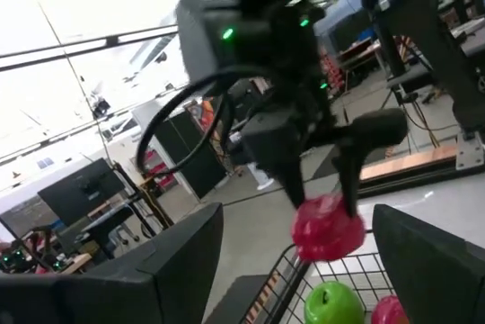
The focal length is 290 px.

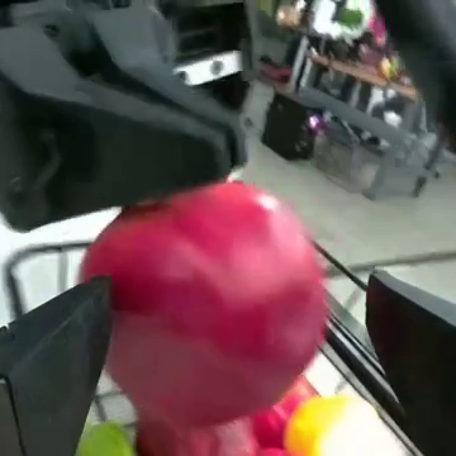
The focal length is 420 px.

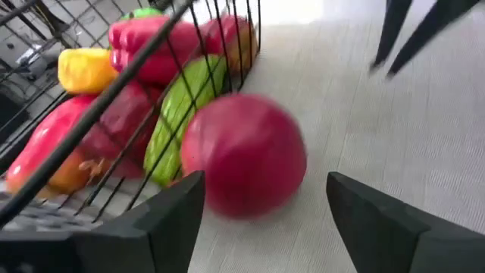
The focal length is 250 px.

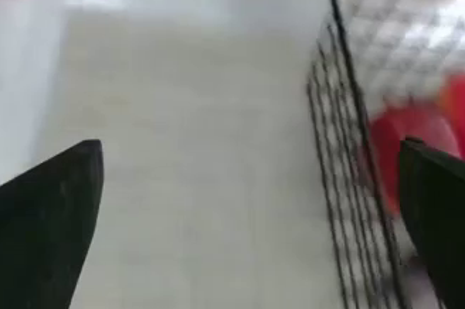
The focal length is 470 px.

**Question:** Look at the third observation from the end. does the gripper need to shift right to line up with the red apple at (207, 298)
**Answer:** No.

